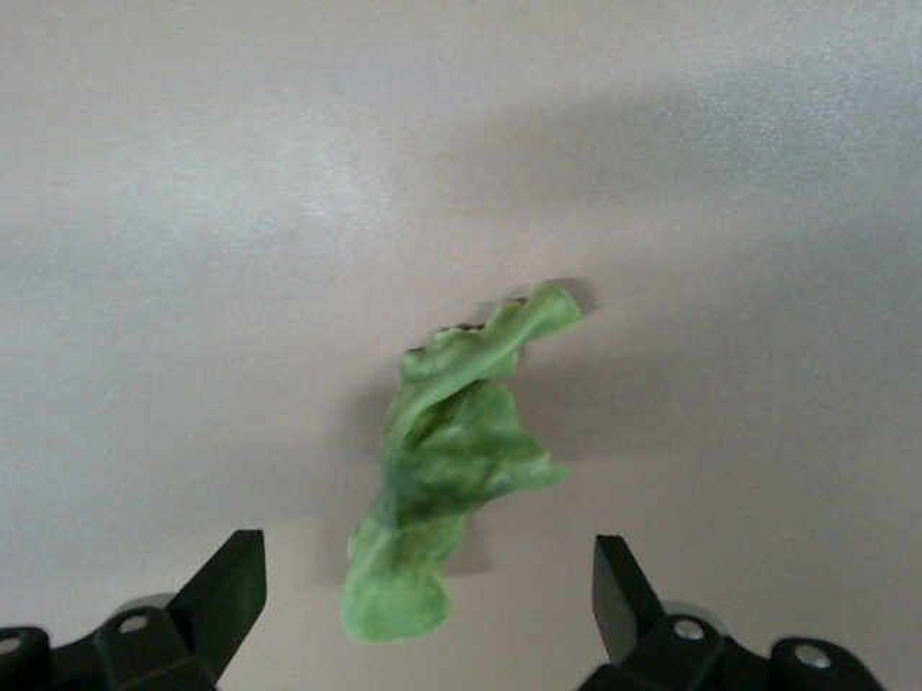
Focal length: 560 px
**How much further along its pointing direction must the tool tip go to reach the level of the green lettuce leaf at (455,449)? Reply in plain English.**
For the fingertips to be even with the green lettuce leaf at (455,449), the arm must advance 0.9 inches.

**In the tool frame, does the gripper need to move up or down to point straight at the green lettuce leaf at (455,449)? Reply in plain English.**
To aim directly at the green lettuce leaf at (455,449), the end effector must shift, in its own frame, up.

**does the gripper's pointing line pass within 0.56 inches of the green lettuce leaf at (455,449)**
No.

